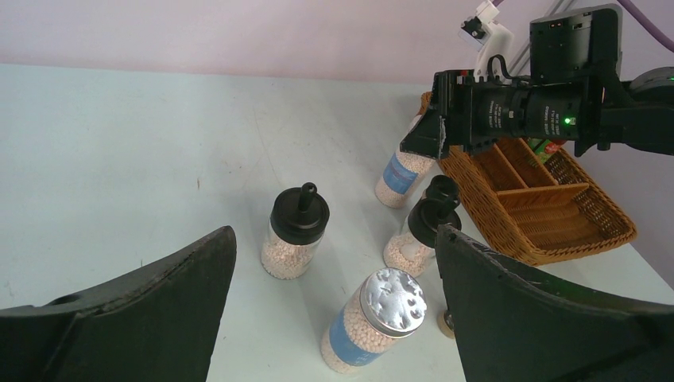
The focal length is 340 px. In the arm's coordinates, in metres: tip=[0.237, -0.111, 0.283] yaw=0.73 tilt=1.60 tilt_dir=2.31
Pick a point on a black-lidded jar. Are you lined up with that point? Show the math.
Black-lidded jar: pixel (300, 211)
Where the gripper would land if lowered straight down: (264, 380)
Gap right in the picture ≈ 0.007 m
Gap up in the picture ≈ 0.136 m
Picture right, in the arm's axes = (cos(yaw), sin(yaw)) = (cos(0.73), sin(0.73)) = (0.745, 0.667)
Picture up, in the arm's axes = (-sin(yaw), cos(yaw)) = (-0.667, 0.745)
Move = gap right * picture right + gap up * picture up = 0.007 * (0.745, 0.667) + 0.136 * (-0.667, 0.745) = (-0.085, 0.106) m
Goal = tip + move = (0.237, -0.111) + (-0.085, 0.106) = (0.152, -0.005) m
Distance to move = sqrt((-0.085)^2 + 0.106^2) = 0.136 m
Lined up (within 0.02 m)? 0.136 >= 0.02, so no
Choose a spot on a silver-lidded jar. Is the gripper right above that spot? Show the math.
Silver-lidded jar: pixel (382, 313)
Where the gripper would land if lowered straight down: (264, 380)
Gap right in the picture ≈ 0.077 m
Gap up in the picture ≈ 0.023 m
Picture right, in the arm's axes = (cos(yaw), sin(yaw)) = (cos(0.73), sin(0.73)) = (0.745, 0.667)
Picture up, in the arm's axes = (-sin(yaw), cos(yaw)) = (-0.667, 0.745)
Move = gap right * picture right + gap up * picture up = 0.077 * (0.745, 0.667) + 0.023 * (-0.667, 0.745) = (0.042, 0.068) m
Goal = tip + move = (0.237, -0.111) + (0.042, 0.068) = (0.279, -0.043) m
Distance to move = sqrt(0.042^2 + 0.068^2) = 0.080 m
Lined up (within 0.02 m)? 0.080 >= 0.02, so no
